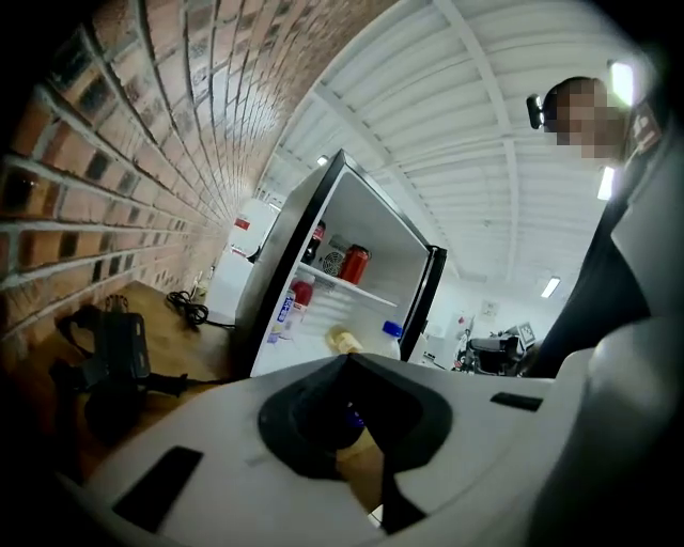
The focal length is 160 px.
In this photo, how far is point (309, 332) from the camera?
50.8cm

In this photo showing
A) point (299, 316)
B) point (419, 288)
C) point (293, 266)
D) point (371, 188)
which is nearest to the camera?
point (293, 266)

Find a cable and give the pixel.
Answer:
(190, 311)

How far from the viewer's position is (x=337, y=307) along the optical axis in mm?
575

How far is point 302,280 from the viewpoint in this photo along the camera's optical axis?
0.43 metres

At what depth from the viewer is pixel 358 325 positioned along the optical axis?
56.9cm

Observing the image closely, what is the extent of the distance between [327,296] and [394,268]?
26.0 cm

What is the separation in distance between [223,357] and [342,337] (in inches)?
13.43

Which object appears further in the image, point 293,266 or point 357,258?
point 357,258

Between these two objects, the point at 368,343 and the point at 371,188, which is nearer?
the point at 371,188

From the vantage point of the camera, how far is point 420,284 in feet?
1.66

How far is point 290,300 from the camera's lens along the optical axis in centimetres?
35.7

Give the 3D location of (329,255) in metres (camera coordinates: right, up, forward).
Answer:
(-0.050, 0.052, 0.521)

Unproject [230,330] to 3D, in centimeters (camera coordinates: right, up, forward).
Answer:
(-31.7, -16.4, 37.7)

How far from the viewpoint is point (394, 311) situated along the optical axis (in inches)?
20.01

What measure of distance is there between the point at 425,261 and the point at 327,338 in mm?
433

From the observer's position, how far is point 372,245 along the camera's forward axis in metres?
0.55

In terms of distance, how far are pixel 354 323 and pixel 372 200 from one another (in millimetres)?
431
